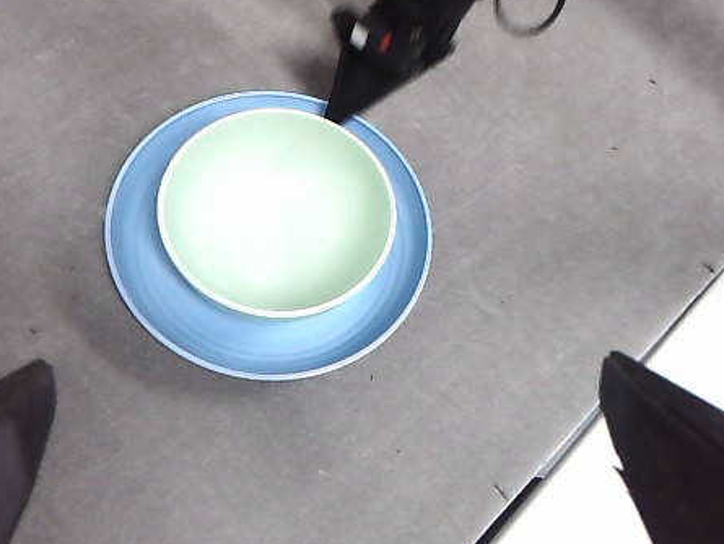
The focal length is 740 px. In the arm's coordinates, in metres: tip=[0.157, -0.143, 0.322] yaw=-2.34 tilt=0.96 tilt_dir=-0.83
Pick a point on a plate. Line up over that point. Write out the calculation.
Plate: at (142, 250)
Going straight down, the gripper lands: below the image
Offset right in the image ≈ -0.093 m
Offset up in the image ≈ 0.183 m
Image right, in the arm's axes = (cos(yaw), sin(yaw)) = (cos(-2.34), sin(-2.34)) = (-0.696, -0.718)
Image up, in the arm's axes = (-sin(yaw), cos(yaw)) = (0.718, -0.696)
Move = offset right × image right + offset up × image up = -0.093 × (-0.696, -0.718) + 0.183 × (0.718, -0.696) = (0.196, -0.061) m
New position = tip + move = (0.157, -0.143) + (0.196, -0.061) = (0.353, -0.204) m
Length of the move = √(0.196² + (-0.061)²) = 0.205 m
Already lined up (within 0.02 m)? 0.205 ≥ 0.02, so no
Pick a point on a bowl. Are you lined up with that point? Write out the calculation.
Bowl: at (274, 210)
Going straight down, the gripper lands: below the image
Offset right in the image ≈ -0.014 m
Offset up in the image ≈ 0.216 m
Image right, in the arm's axes = (cos(yaw), sin(yaw)) = (cos(-2.34), sin(-2.34)) = (-0.696, -0.718)
Image up, in the arm's axes = (-sin(yaw), cos(yaw)) = (0.718, -0.696)
Move = offset right × image right + offset up × image up = -0.014 × (-0.696, -0.718) + 0.216 × (0.718, -0.696) = (0.165, -0.140) m
New position = tip + move = (0.157, -0.143) + (0.165, -0.140) = (0.322, -0.283) m
Length of the move = √(0.165² + (-0.140)²) = 0.216 m
Lined up (within 0.02 m)? 0.216 ≥ 0.02, so no
